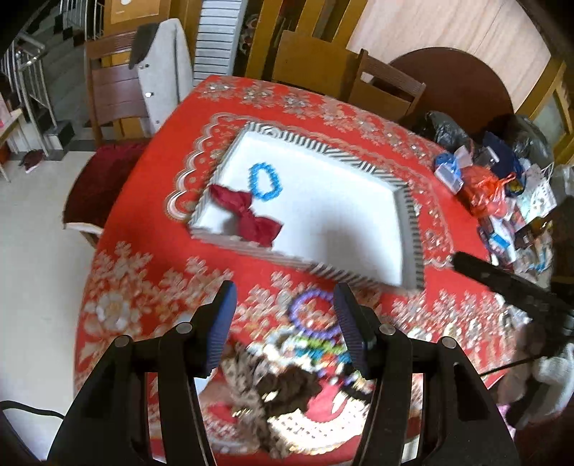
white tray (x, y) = 323,215
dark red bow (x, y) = 248,219
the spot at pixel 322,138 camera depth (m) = 0.442
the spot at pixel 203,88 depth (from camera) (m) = 0.452
